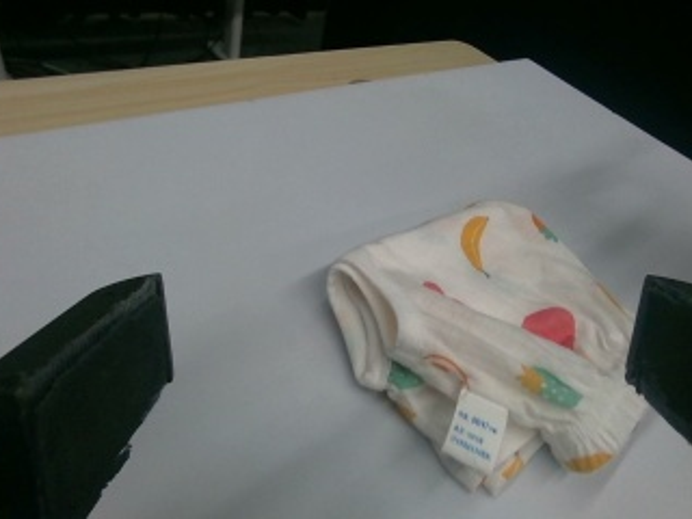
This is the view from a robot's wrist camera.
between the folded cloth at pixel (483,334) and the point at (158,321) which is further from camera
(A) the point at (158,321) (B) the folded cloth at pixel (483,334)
(B)
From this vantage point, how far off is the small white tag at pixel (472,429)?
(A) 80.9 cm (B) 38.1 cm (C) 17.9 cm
(C)
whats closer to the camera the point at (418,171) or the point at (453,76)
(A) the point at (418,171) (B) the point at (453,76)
(A)
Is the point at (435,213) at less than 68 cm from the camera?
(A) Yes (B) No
(A)
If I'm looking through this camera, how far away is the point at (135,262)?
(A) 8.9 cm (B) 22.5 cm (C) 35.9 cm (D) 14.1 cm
(B)
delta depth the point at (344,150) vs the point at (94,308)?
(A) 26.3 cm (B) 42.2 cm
(A)
